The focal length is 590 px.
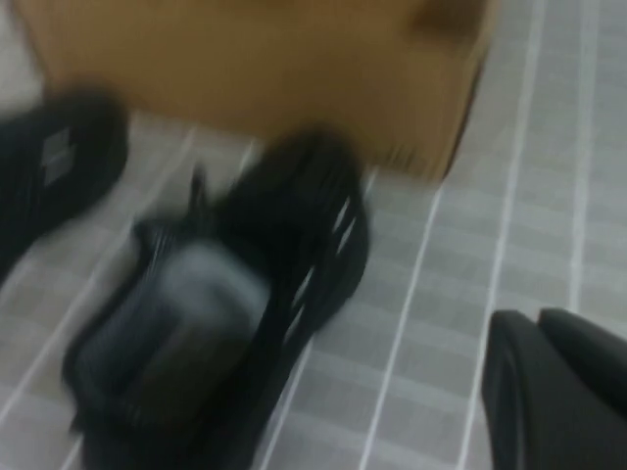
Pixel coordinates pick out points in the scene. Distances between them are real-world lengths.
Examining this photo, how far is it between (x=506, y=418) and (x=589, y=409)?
26 mm

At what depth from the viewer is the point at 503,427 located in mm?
106

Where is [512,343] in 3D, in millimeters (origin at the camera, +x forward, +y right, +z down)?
(101, 34, 16)

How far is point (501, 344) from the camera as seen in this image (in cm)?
10.8

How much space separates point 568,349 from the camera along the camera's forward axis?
0.322 ft

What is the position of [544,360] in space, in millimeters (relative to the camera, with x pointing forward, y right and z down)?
(94, 37, 18)

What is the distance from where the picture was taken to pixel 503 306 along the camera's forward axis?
0.34 metres

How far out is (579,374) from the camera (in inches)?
3.57

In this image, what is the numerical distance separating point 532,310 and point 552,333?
0.25m

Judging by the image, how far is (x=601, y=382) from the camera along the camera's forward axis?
8.8 cm

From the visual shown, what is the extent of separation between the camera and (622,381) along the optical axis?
0.288 ft

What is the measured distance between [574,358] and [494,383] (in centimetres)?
2.1

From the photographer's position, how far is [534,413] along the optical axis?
0.259 feet
